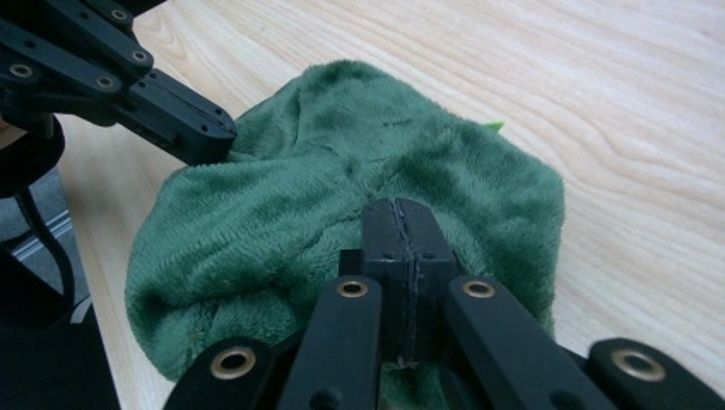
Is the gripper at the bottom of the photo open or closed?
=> It looks closed.
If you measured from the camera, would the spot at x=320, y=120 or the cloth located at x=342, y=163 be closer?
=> cloth located at x=342, y=163
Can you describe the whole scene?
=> A soft green cloth lies bunched up on a pale table with a wood-grain pattern. One black gripper reaches in from the bottom of the view, and another comes in from the upper left and touches the cloth. Past the table's edge on the left, there are dark objects and a black cable.
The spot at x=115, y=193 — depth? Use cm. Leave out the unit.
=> 24.3
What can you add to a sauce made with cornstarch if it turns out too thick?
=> A little water or stock.
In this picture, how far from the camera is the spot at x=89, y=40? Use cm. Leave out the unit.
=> 14.0
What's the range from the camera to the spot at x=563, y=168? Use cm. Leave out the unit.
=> 18.2
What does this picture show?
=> Two black robot grippers are at a crumpled, fuzzy green cloth on a light wood-grain table.
